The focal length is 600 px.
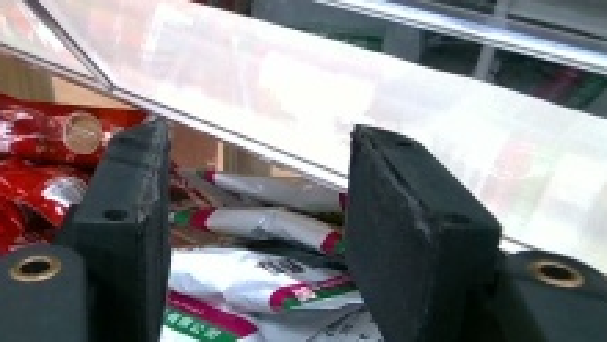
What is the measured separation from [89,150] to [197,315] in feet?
0.245

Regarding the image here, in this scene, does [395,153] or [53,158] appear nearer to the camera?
[395,153]

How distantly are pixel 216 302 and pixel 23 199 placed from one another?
63mm

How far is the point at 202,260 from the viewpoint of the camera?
163 mm

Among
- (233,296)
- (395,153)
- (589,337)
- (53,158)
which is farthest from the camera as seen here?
(53,158)

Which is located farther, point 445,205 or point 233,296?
point 233,296

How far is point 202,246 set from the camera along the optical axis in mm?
169

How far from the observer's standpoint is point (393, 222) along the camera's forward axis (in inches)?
3.17

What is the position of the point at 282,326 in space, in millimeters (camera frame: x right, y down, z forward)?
(-6, 39, 153)

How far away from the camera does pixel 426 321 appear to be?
7.4cm

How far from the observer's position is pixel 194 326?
0.153 meters

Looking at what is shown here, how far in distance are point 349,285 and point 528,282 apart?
0.318 ft

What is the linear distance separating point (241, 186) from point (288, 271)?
0.042 metres

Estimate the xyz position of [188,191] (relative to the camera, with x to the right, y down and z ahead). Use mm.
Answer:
(-39, 7, 199)

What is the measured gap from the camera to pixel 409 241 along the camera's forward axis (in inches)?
2.97

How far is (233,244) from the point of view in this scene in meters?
0.184

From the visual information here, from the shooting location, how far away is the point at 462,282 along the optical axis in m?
0.071
